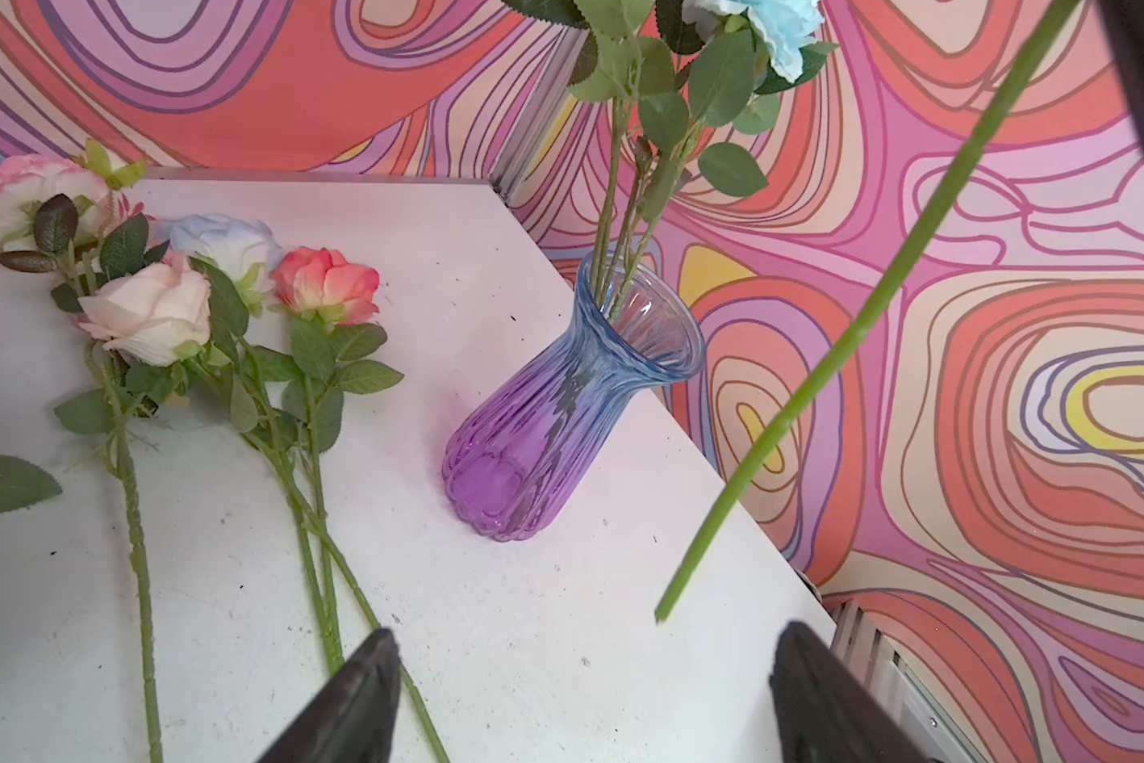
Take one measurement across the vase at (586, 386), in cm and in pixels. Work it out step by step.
True size ≈ 22.6 cm
Opposite edges: (479, 532), (665, 282)
Size in pixels = √((665 − 479)² + (532 − 282)²) = 312 px
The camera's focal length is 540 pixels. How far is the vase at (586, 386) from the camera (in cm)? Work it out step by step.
Depth = focal length × true size ÷ size in pixels = 540 × 22.6 ÷ 312 = 39.1 cm
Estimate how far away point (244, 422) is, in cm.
36.0
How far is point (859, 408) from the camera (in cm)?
62.4
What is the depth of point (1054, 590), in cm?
55.2
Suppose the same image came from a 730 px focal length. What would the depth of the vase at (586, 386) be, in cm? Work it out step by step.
Depth = focal length × true size ÷ size in pixels = 730 × 22.6 ÷ 312 = 52.9 cm
